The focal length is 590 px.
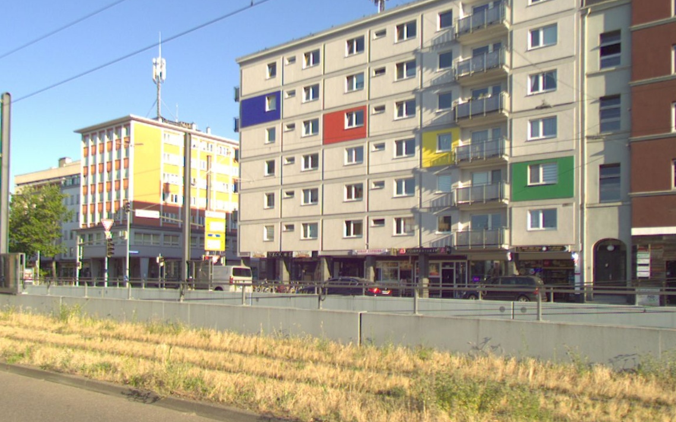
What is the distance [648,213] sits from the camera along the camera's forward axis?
114 ft

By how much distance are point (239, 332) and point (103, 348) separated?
9.43 feet

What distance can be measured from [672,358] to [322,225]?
40.7m

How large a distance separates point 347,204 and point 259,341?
36.0 metres

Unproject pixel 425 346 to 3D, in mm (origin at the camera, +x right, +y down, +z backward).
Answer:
(1409, 2147, -9629)

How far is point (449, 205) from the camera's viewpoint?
1642 inches

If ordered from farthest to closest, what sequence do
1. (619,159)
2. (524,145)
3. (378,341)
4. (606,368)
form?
1. (524,145)
2. (619,159)
3. (378,341)
4. (606,368)

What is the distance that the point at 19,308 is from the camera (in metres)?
17.2

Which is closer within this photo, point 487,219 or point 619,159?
point 619,159

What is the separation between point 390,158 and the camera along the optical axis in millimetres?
44785

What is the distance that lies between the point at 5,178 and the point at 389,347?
1554 cm

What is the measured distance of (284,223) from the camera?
165 feet

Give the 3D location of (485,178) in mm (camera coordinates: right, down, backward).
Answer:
(9775, -2034, -41246)

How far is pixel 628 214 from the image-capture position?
35.5 m

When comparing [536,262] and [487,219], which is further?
[487,219]

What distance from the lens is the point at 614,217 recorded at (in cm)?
3588

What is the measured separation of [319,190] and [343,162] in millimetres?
3055

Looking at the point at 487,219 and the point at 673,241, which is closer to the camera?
the point at 673,241

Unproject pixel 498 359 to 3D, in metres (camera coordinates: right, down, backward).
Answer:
(2.35, 2.15, -8.85)

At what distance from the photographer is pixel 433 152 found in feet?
140

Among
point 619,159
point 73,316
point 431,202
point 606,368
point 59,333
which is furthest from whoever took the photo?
point 431,202

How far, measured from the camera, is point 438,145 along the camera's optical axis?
42.9 metres

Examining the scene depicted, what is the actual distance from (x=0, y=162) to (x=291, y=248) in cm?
3201
